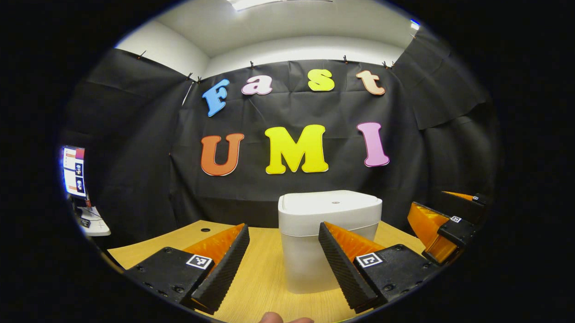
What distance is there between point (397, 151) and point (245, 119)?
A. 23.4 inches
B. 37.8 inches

B

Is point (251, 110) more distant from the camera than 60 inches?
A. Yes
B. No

B

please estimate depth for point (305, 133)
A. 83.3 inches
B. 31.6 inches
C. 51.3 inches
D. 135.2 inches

B

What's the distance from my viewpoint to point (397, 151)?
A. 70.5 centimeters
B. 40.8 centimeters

A

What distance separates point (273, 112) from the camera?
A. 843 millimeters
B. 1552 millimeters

A

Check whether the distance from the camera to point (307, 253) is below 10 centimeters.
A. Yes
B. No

B

